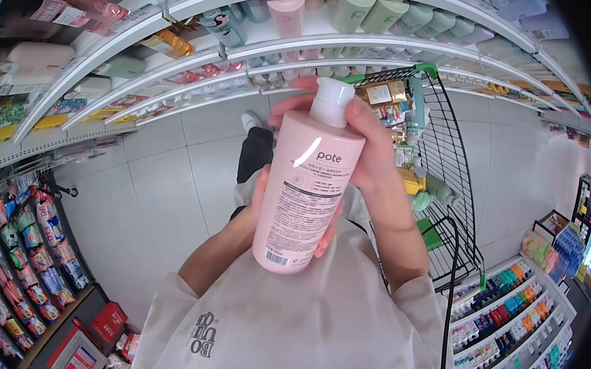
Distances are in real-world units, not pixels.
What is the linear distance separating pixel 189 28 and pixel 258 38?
0.662 ft

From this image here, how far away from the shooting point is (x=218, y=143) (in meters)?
1.40

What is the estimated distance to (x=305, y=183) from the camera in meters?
0.19

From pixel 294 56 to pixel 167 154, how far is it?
114.1cm

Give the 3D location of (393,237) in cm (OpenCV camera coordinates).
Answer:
(14.5, 7.5, 29.0)

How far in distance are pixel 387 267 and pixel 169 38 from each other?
703 millimetres

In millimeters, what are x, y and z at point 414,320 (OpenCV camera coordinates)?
(171, 182, 227)

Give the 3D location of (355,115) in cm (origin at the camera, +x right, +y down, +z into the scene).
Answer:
(5.0, -5.7, 16.9)

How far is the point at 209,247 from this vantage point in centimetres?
32.6

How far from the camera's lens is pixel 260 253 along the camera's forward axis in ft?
0.81

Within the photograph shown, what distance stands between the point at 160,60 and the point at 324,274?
0.70 m

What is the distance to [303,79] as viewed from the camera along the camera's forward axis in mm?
1011

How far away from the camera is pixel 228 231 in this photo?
32.6 cm

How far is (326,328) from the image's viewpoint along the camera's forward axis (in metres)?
0.18

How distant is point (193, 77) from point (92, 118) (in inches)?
23.18

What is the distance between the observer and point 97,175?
1486mm

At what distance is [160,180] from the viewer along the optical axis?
1.44 m

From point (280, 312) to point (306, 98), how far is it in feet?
0.72
